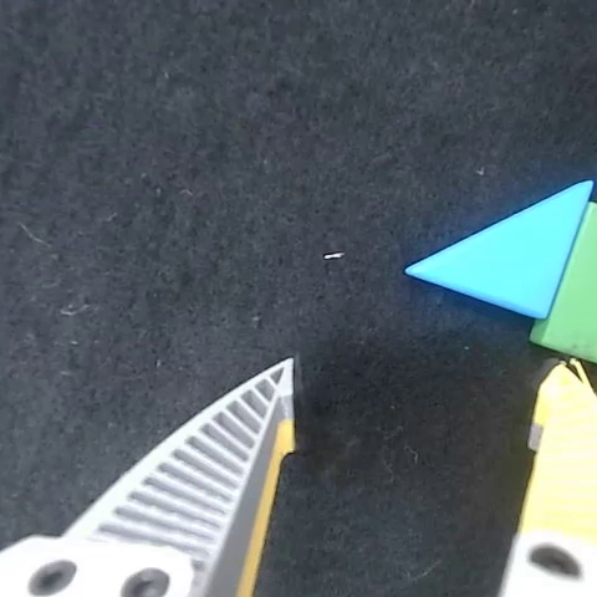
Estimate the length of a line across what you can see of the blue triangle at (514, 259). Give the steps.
Actual span ≈ 2.4 cm
Opposite edges: (497, 222), (543, 317)
Span in the image = √((543 - 497)² + (317 - 222)²) = 106 px
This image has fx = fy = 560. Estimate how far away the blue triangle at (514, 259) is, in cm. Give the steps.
Depth = focal length × actual span / span in the image = 560 × 2.4 / 106 = 12.7 cm
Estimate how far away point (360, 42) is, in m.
0.131
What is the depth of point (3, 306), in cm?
13.1
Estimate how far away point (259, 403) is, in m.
0.112
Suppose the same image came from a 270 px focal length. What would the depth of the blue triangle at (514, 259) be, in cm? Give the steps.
Depth = focal length × actual span / span in the image = 270 × 2.4 / 106 = 6.1 cm
